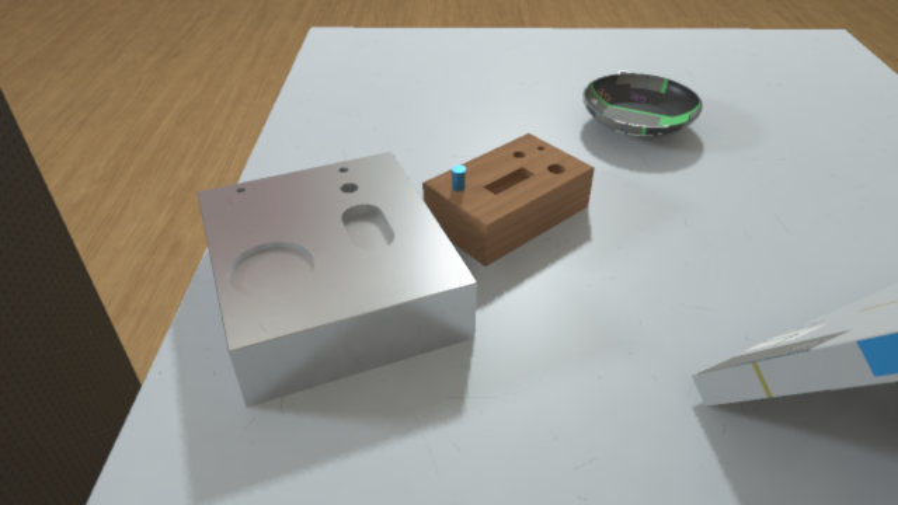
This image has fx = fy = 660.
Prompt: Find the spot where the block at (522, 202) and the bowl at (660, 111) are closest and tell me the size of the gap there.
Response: 6 centimetres

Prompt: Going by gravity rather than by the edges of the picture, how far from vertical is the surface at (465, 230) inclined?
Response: 0 deg

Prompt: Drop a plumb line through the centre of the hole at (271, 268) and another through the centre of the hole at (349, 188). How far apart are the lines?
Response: 7 centimetres

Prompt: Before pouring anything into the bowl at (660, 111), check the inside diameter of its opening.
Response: 8 centimetres

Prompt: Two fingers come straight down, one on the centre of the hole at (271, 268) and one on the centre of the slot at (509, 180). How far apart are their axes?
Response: 14 centimetres

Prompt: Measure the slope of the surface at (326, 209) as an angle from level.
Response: 0 deg

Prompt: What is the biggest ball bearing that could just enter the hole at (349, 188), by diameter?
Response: 1 centimetre

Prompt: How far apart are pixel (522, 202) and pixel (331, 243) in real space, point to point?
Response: 11 centimetres

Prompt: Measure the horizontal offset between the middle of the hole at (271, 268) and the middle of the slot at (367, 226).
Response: 5 centimetres

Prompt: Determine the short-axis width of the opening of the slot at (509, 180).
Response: 1 centimetre

